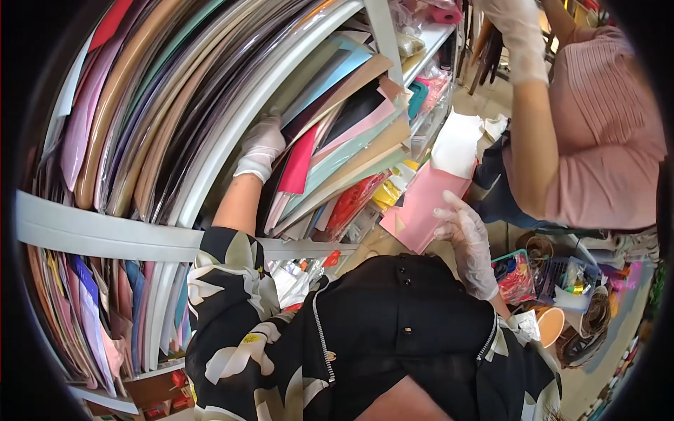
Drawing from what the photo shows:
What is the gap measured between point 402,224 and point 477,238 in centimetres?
99.4

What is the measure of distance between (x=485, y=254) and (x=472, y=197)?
3.448 ft

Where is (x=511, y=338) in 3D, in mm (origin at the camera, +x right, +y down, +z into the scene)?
(196, 151, 160)

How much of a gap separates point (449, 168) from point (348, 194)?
2.320ft

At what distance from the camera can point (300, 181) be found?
464 millimetres

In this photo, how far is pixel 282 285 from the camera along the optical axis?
2.525 feet

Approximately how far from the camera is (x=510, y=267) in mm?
863

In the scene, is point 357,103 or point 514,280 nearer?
point 357,103

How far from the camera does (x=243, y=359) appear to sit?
0.154 meters

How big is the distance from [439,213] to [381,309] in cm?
20.3

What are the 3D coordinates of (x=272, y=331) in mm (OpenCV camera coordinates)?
(-88, 147, 221)

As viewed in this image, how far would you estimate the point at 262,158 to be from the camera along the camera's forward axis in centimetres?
34.3

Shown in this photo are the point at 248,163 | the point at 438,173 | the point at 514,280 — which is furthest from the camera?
the point at 438,173

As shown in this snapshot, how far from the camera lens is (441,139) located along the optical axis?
1169 mm

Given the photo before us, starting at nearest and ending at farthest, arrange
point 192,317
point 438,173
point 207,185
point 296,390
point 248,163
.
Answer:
point 296,390 → point 192,317 → point 207,185 → point 248,163 → point 438,173

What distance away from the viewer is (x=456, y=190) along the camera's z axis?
113.7 centimetres

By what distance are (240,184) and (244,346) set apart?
24.1 cm

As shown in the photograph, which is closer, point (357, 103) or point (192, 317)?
point (192, 317)

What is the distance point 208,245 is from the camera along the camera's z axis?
28.4 cm

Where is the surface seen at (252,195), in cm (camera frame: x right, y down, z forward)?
(-15.1, -2.5, 33.1)

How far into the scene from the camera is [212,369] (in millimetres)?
135

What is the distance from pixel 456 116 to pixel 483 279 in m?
1.194
